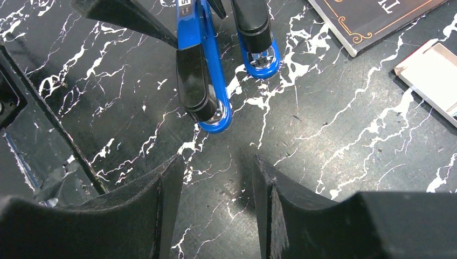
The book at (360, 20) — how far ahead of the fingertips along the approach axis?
approximately 5.3 inches

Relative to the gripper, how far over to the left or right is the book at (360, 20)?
right by 5.3 inches

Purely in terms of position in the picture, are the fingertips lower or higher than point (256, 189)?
higher

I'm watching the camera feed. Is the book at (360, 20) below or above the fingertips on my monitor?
above

